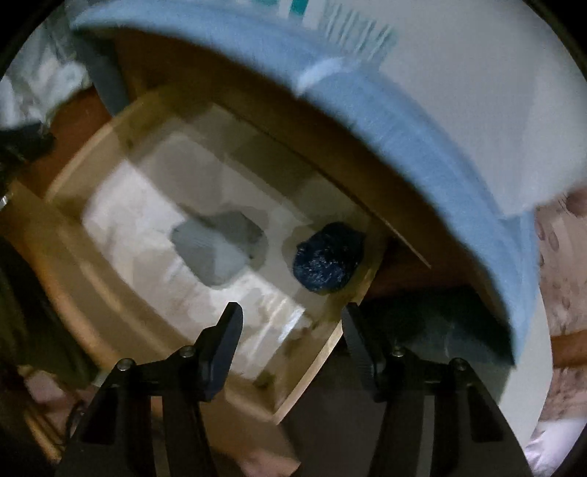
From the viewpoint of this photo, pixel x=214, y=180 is 275 mm away.
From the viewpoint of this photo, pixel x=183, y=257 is 246 mm away.
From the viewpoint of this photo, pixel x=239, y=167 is 287 mm away.
